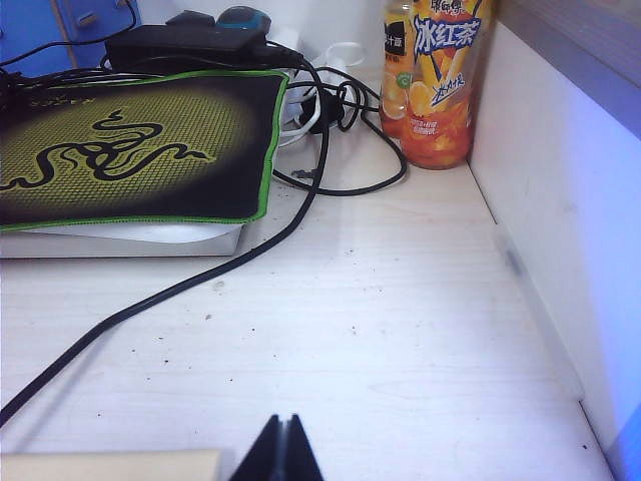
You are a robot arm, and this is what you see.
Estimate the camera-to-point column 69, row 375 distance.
~26.6 cm

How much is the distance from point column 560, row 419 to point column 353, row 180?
~26.2 cm

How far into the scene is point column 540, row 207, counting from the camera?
~29.5 cm

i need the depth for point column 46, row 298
~31.7 cm

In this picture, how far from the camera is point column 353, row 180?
~42.9 cm

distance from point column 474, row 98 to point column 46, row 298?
~38.6 cm

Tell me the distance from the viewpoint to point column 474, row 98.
~42.2 cm

